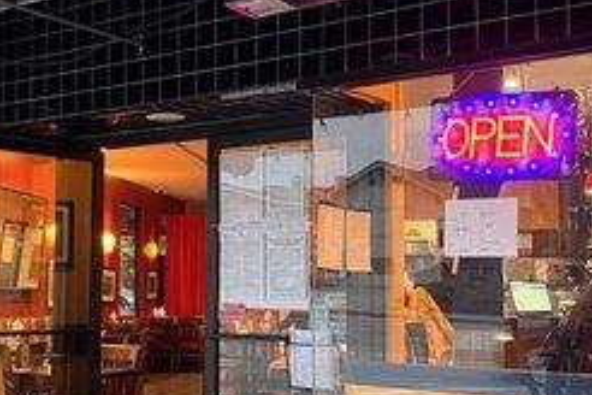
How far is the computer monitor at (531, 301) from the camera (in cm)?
404.7
